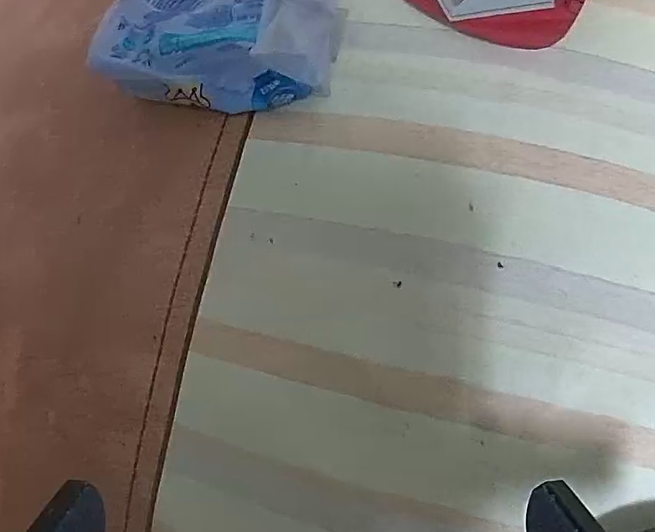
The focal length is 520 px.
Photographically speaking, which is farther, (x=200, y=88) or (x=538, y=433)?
(x=200, y=88)

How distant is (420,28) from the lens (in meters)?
0.18

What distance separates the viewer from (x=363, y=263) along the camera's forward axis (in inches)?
6.52

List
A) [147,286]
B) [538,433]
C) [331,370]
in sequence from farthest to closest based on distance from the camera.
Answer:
[147,286] → [331,370] → [538,433]

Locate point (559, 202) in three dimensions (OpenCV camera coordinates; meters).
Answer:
(0.075, -0.022, 0.155)

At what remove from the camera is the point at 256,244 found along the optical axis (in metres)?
0.18

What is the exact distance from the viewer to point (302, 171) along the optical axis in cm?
18.0

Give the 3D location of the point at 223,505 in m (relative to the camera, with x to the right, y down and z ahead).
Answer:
(-0.035, 0.080, 0.156)

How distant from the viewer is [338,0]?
0.632 feet

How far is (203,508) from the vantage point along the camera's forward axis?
0.517 feet

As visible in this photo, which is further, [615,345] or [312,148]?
[312,148]

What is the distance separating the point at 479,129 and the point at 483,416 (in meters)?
0.10

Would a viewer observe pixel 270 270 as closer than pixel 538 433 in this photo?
No

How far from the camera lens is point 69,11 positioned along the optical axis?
24.8cm

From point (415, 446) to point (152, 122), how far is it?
0.16 m

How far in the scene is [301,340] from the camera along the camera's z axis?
0.539ft

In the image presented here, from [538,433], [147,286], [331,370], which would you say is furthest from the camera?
[147,286]

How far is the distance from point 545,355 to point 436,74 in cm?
10.6

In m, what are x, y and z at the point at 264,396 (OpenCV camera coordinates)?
(-0.021, 0.042, 0.162)

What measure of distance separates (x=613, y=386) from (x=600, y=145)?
80mm

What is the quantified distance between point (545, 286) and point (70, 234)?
186mm

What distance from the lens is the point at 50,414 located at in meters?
0.18

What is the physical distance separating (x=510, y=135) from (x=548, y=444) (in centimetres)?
10.1
